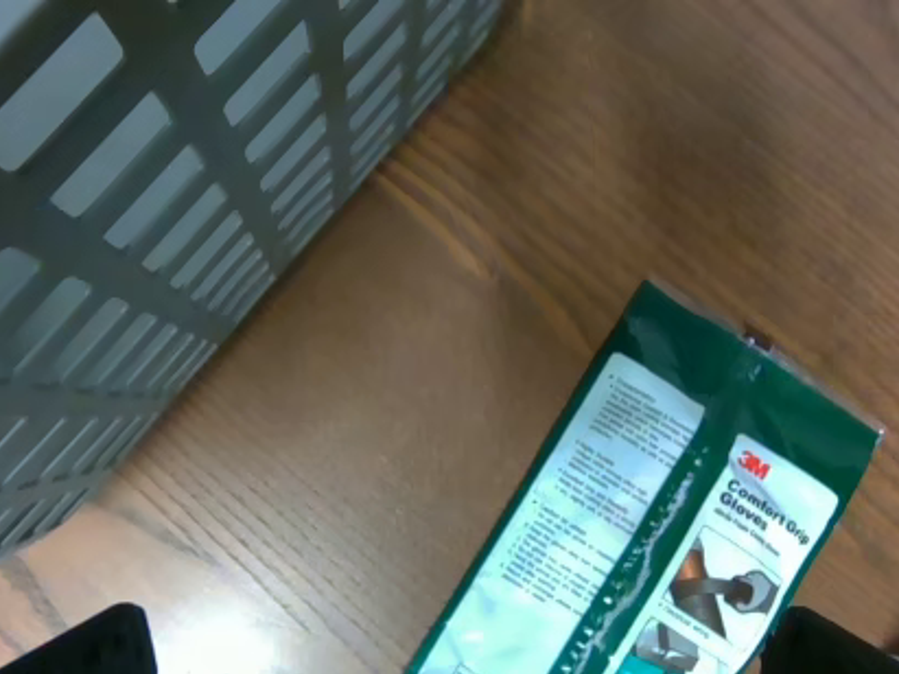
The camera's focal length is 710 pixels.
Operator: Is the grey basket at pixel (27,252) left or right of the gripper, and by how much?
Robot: Close to 7.4 centimeters to the left.
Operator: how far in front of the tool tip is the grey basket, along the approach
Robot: Roughly 5.1 centimeters ahead of the tips.
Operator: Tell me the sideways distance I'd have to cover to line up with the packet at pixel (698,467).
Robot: Close to 11.5 centimeters to the right.
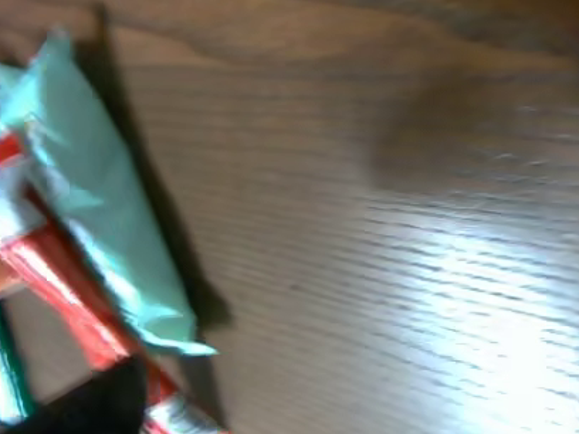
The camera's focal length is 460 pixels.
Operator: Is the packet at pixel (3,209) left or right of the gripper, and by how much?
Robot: Close to 11.7 centimeters to the left.
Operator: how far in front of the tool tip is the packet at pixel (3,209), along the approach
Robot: Roughly 6.4 centimeters ahead of the tips.
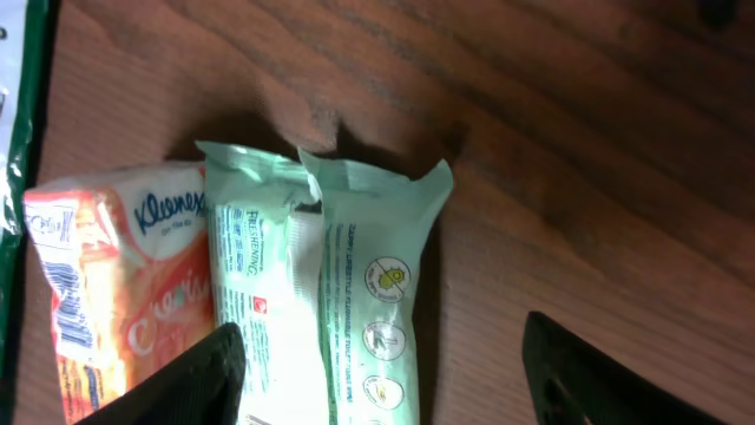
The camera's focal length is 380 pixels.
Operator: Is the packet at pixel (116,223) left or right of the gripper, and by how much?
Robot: Close to 6.3 centimeters to the left.
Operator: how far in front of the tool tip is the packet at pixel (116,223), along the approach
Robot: Roughly 1.1 centimeters ahead of the tips.
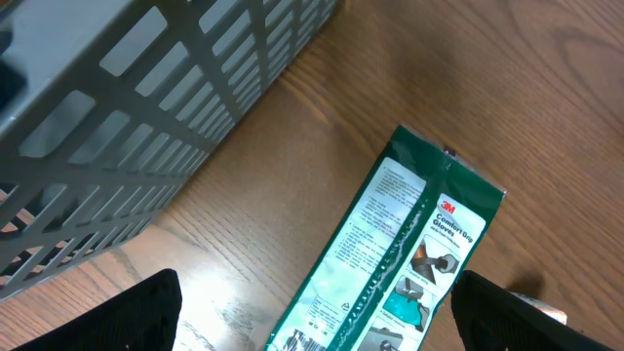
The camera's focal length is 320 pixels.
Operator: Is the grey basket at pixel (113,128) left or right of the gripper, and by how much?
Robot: Close to 8.0 centimeters to the left.
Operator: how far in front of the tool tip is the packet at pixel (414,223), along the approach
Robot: Roughly 20.2 centimeters ahead of the tips.
